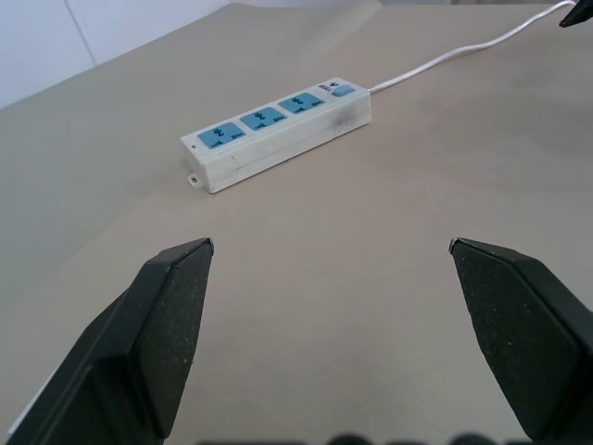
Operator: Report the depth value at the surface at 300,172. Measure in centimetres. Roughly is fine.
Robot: 33 centimetres.
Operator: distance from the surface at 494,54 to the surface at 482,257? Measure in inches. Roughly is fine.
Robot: About 18 inches.
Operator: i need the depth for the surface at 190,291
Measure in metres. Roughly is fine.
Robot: Depth: 0.08 metres.
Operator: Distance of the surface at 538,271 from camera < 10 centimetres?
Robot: Yes.
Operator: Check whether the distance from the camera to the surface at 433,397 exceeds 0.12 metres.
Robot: Yes.
